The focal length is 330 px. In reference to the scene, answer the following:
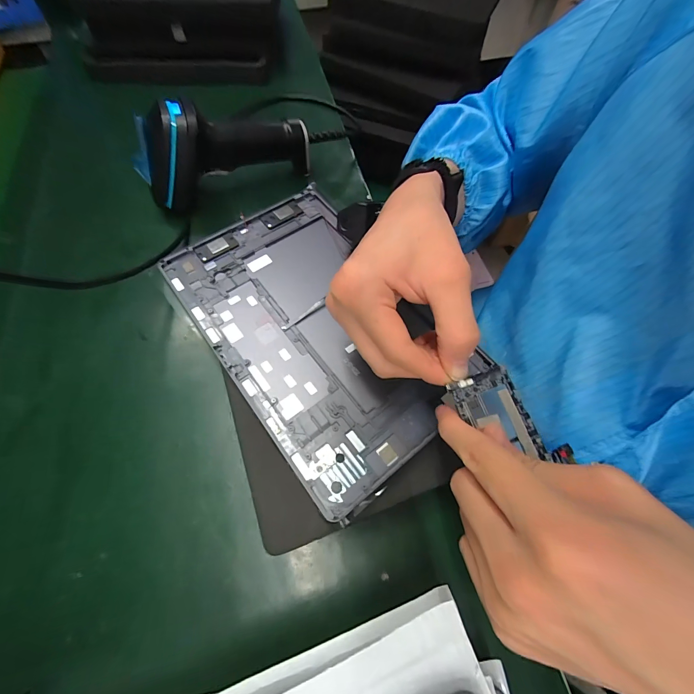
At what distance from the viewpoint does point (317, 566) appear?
0.216 meters

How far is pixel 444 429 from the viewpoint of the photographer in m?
0.181

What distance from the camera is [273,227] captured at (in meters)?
0.310

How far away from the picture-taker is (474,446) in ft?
0.530

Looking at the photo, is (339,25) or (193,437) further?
(339,25)

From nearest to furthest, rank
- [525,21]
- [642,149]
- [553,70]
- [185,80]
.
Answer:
[642,149] < [553,70] < [185,80] < [525,21]

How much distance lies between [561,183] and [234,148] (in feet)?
0.967

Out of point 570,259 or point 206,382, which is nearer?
point 570,259

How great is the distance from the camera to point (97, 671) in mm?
186

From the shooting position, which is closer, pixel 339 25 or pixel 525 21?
pixel 339 25

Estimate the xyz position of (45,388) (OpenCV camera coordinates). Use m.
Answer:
(-0.239, 0.033, 0.252)

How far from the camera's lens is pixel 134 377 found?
10.36 inches

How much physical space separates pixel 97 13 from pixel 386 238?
0.521m

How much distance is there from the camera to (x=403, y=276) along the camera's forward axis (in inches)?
7.10

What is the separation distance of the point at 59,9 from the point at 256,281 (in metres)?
0.591

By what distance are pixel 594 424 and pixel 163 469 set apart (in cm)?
30.3

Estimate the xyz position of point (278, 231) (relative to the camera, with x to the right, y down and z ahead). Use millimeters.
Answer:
(-66, -110, 309)

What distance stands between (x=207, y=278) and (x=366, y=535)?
0.240 meters

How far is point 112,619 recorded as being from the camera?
0.196 meters

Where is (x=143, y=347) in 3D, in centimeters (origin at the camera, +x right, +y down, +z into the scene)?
(-17.4, 0.1, 27.2)

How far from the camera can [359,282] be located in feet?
0.564

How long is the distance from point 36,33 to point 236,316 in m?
0.715

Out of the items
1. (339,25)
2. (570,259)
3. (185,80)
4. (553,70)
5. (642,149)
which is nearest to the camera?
(642,149)
